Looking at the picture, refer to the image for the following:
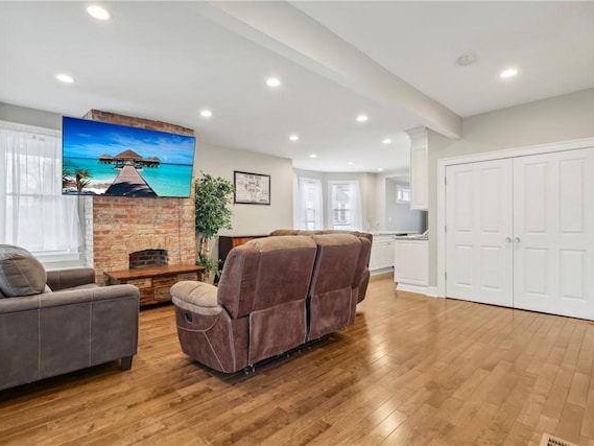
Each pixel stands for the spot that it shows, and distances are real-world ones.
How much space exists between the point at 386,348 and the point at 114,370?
233 centimetres

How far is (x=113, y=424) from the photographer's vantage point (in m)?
1.80

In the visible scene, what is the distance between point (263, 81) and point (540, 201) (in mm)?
3803

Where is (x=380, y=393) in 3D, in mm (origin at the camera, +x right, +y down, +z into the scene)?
(568, 1163, 2174)

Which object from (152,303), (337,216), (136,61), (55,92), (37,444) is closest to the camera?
(37,444)

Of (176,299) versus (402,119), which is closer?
(176,299)

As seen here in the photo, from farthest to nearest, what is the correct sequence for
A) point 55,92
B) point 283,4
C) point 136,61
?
point 55,92 → point 136,61 → point 283,4

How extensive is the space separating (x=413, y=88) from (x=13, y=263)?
413 centimetres

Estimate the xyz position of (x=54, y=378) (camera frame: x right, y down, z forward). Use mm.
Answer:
(-1831, 1175, 2330)

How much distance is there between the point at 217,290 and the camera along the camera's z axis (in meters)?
2.32

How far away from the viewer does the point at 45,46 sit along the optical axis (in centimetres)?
267

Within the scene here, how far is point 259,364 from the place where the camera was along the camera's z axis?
2.59 meters

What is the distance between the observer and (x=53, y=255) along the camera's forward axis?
4.24m

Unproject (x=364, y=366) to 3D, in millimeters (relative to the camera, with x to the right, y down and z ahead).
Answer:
(548, 1161, 2578)

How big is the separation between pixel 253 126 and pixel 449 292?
159 inches

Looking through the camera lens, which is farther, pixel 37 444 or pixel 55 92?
pixel 55 92

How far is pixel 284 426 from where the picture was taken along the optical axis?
5.93 feet

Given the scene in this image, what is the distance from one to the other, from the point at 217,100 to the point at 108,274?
9.00ft

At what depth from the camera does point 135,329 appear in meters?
2.45

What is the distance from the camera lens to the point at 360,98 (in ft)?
13.0

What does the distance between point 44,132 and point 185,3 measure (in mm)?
3659

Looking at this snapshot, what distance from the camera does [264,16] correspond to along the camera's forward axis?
6.97ft

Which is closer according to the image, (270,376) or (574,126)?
(270,376)
